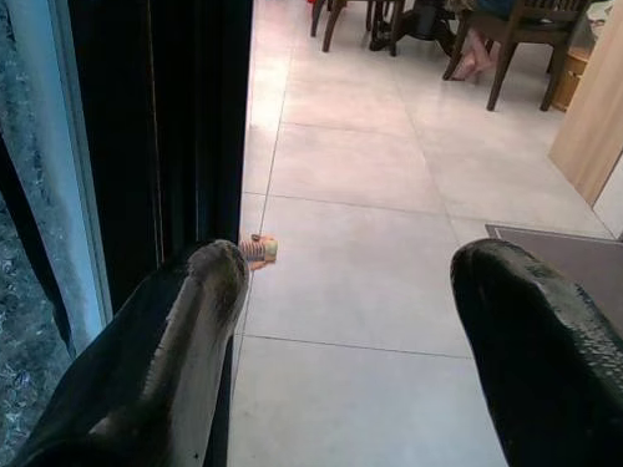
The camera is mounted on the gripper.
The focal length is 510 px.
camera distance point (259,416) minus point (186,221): 721mm
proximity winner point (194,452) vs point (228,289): point (194,452)
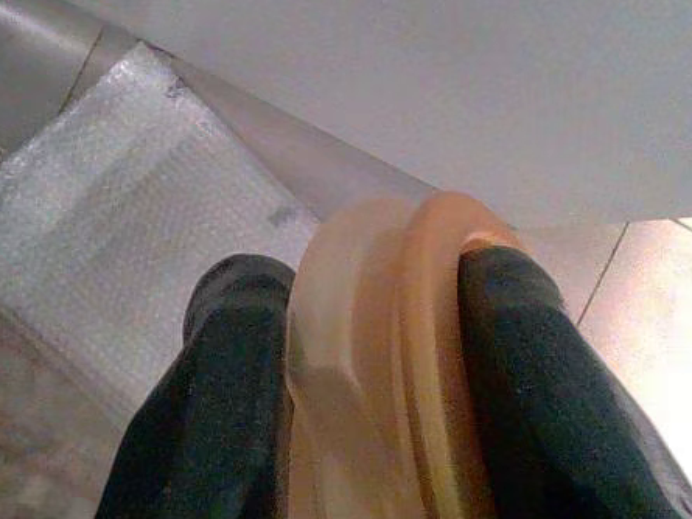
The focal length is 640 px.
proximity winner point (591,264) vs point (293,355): point (293,355)
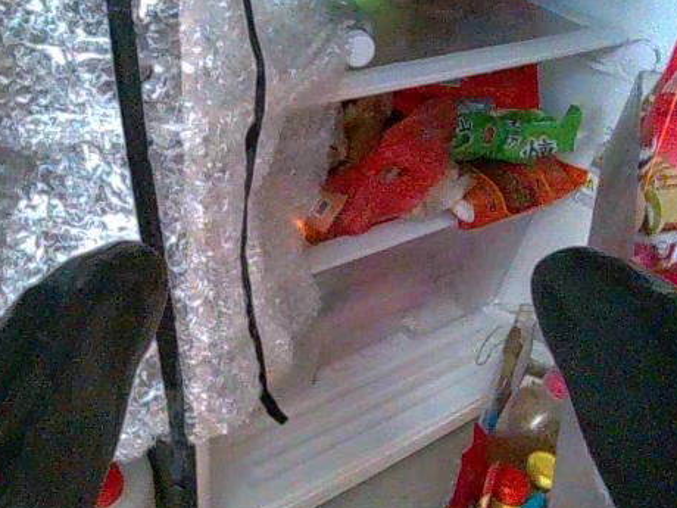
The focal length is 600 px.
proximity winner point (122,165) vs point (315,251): point (122,165)
